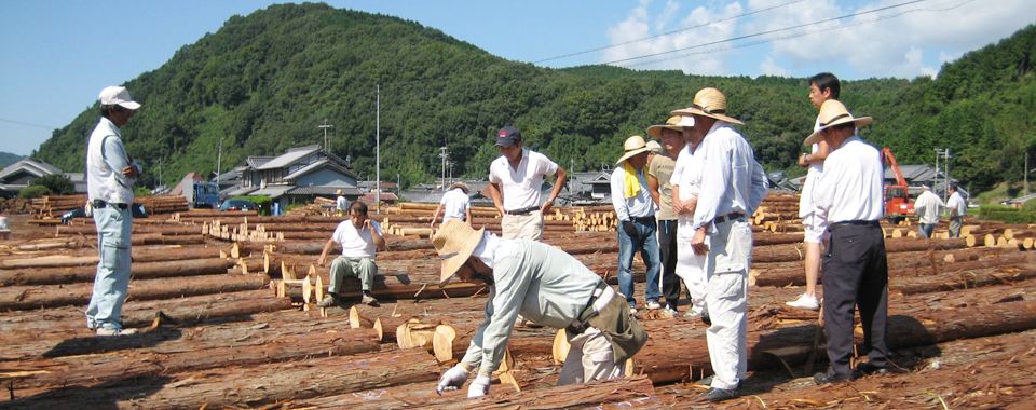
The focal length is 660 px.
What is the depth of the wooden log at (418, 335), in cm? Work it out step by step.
Endpoints: (395, 333), (434, 333)
Actual span ≈ 30.6 cm
Apparent span = 434 − 395 = 39 px
Depth = focal length × actual span ÷ apparent span = 660 × 30.6 ÷ 39 = 517.8 cm
